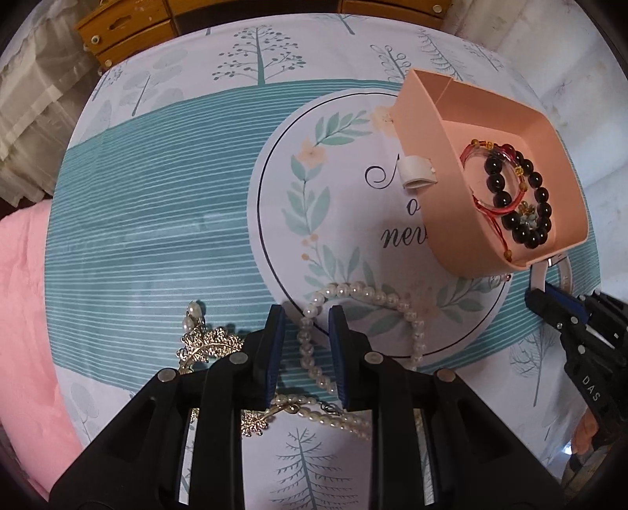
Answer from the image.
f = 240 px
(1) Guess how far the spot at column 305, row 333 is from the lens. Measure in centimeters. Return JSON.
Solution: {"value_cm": 12.6}
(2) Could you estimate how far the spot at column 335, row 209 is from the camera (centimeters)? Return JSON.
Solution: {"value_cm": 14.1}
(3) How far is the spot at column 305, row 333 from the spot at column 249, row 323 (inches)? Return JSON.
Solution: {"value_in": 1.2}
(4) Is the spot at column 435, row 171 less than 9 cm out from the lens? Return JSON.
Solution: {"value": false}
